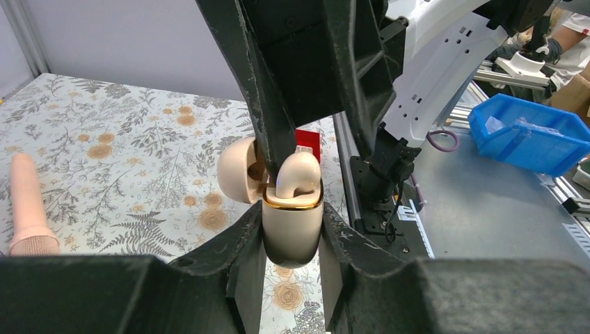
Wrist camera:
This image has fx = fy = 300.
Q: What's the distance to pixel (346, 40) from the camera position?
Options: 0.117 metres | 0.074 metres
A: 0.117 metres
Q: Tell me how far into the scene pixel (115, 148) sits, measured from the camera.
Options: 1.125 metres | 2.231 metres | 0.567 metres
A: 0.567 metres
Q: For this image, is the camera closer to pixel (387, 219) or not, when compared with pixel (426, 84)?
Options: No | Yes
A: No
